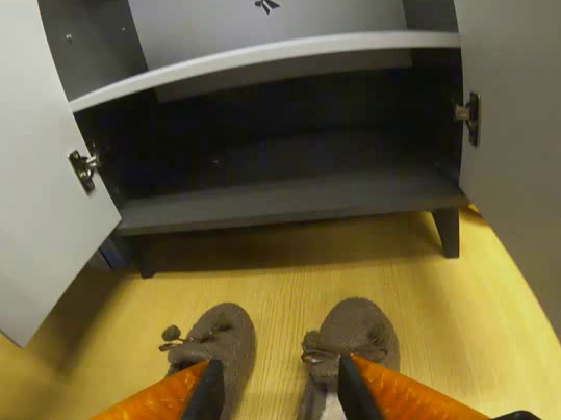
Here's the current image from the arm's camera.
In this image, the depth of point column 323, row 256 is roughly 48.3 cm.
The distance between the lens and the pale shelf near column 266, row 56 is 28.3 cm.
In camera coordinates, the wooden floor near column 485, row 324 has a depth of 31.5 cm.
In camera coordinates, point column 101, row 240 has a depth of 38.4 cm.
